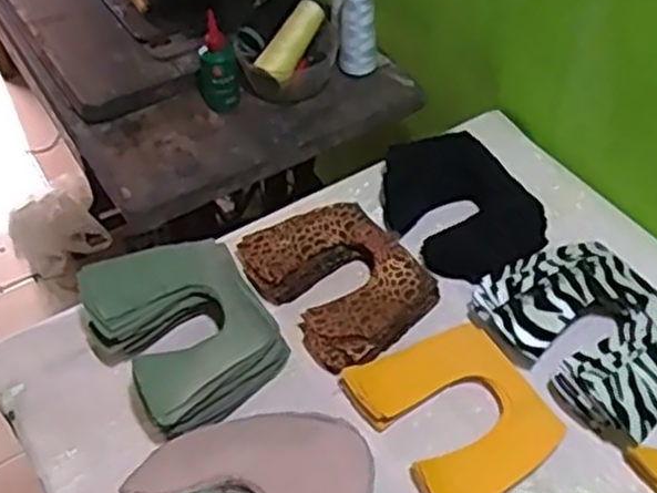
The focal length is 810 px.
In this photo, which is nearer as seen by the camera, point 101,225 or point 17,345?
point 17,345

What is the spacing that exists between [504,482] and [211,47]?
592 mm

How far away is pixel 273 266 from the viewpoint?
771 mm

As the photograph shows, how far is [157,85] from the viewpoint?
1000 millimetres

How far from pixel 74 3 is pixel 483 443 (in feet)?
2.75

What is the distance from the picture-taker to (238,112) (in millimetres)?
976

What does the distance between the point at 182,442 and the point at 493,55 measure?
0.57 metres

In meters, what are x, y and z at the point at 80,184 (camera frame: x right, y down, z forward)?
(-0.572, -0.142, 1.857)

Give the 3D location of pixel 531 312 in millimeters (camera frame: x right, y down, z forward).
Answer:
(172, 57, 697)

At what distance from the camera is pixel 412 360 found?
70.5 centimetres

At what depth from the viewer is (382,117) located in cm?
98.3

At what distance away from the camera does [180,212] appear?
2.931ft

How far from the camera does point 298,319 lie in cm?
76.2

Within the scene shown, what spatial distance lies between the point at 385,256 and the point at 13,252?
4.224 feet

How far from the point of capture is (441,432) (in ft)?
2.24

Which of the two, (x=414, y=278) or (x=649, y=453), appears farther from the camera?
(x=414, y=278)

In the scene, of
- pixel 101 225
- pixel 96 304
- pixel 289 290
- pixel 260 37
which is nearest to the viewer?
pixel 96 304

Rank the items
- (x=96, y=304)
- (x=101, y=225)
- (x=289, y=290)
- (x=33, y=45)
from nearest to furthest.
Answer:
1. (x=96, y=304)
2. (x=289, y=290)
3. (x=33, y=45)
4. (x=101, y=225)

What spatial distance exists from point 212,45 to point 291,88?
4.13 inches

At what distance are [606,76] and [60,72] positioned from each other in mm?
643

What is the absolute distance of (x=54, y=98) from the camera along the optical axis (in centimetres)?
101.2

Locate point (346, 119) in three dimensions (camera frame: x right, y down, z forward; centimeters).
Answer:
(2.1, -15.2, 97.4)

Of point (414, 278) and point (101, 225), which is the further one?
point (101, 225)
